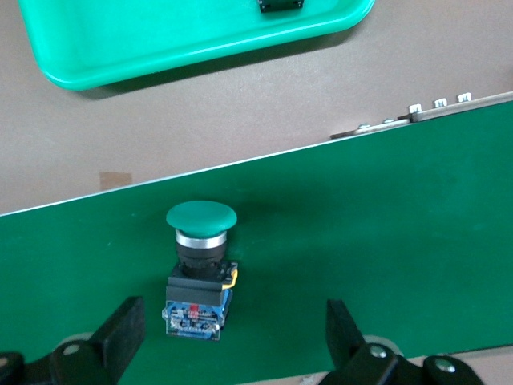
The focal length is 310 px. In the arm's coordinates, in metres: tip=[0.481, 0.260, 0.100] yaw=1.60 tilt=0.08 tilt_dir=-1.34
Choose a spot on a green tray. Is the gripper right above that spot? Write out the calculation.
Green tray: at (160, 49)
Where the gripper would land: (245, 279)
Error right in the image ≈ -0.073 m
Error up in the image ≈ 0.163 m
Image right, in the arm's axes = (cos(yaw), sin(yaw)) = (cos(1.60), sin(1.60)) = (-0.029, 1.000)
Image up, in the arm's axes = (-sin(yaw), cos(yaw)) = (-1.000, -0.029)
Move = error right · image right + error up · image up = -0.073 · (-0.029, 1.000) + 0.163 · (-1.000, -0.029) = (-0.161, -0.078) m
New position = tip + move = (0.481, 0.260) + (-0.161, -0.078) = (0.320, 0.182) m
Length of the move = √((-0.161)² + (-0.078)²) = 0.179 m
Lined up (within 0.02 m)? 0.179 ≥ 0.02, so no
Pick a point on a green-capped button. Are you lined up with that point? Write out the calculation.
Green-capped button: at (199, 265)
Where the gripper would land: (245, 279)
Error right in the image ≈ -0.021 m
Error up in the image ≈ 0.020 m
Image right, in the arm's axes = (cos(yaw), sin(yaw)) = (cos(1.60), sin(1.60)) = (-0.029, 1.000)
Image up, in the arm's axes = (-sin(yaw), cos(yaw)) = (-1.000, -0.029)
Move = error right · image right + error up · image up = -0.021 · (-0.029, 1.000) + 0.020 · (-1.000, -0.029) = (-0.019, -0.022) m
New position = tip + move = (0.481, 0.260) + (-0.019, -0.022) = (0.462, 0.238) m
Length of the move = √((-0.019)² + (-0.022)²) = 0.029 m
Lined up (within 0.02 m)? 0.029 ≥ 0.02, so no
